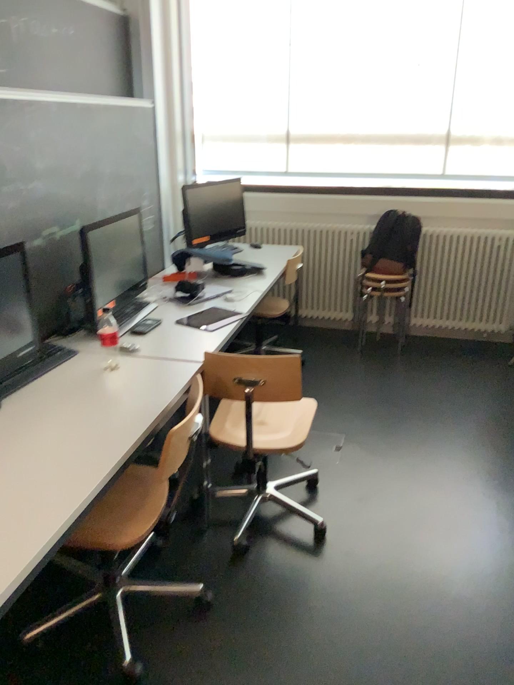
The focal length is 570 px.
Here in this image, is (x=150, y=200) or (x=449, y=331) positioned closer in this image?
(x=150, y=200)

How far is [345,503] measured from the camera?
246cm

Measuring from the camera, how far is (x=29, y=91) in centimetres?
213

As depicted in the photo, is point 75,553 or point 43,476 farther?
point 75,553

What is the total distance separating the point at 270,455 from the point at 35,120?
61.7 inches

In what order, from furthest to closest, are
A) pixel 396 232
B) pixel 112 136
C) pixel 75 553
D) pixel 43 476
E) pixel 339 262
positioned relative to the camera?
pixel 339 262, pixel 396 232, pixel 112 136, pixel 75 553, pixel 43 476

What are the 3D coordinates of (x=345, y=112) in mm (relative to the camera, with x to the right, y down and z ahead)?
(667, -1659, 4238)

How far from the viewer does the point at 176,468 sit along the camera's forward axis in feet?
8.01

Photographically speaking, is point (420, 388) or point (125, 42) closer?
point (125, 42)

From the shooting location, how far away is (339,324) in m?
4.48

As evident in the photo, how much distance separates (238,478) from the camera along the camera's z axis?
2613 millimetres

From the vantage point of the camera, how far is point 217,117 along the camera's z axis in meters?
4.45

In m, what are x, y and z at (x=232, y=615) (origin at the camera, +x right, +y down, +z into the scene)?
(-0.08, 0.94, 1.90)

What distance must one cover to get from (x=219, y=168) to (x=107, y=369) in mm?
2852

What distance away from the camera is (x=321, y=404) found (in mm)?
3375

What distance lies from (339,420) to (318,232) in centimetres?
173

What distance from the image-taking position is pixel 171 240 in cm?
351

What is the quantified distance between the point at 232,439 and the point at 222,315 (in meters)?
0.61

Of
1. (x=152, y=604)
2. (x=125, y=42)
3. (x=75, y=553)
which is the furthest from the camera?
(x=125, y=42)

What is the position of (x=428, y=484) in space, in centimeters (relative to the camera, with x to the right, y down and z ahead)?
(79, 68, 259)

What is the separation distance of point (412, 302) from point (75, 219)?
276cm

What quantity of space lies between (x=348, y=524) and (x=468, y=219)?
2613 mm

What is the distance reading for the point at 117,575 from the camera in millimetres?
1920
